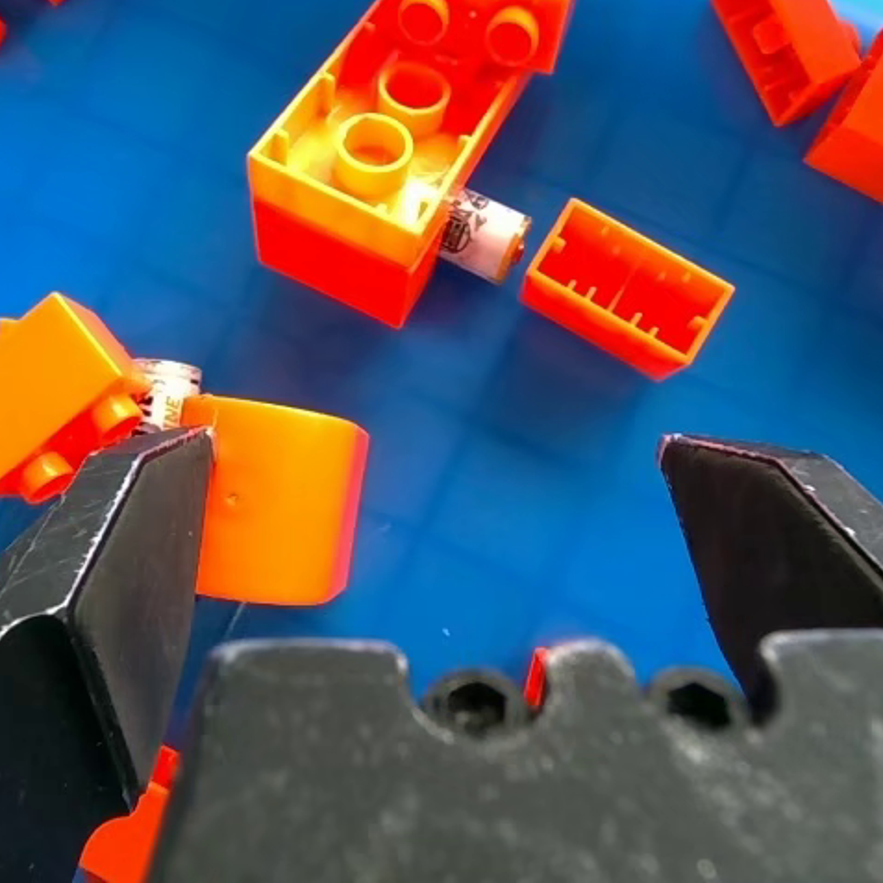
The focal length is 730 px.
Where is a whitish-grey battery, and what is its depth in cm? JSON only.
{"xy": [485, 234], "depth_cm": 14.4}
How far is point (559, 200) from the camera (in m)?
0.149
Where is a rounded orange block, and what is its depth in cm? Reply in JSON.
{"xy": [289, 471], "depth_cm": 11.7}
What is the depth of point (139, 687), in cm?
7.1
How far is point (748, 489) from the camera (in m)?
0.081
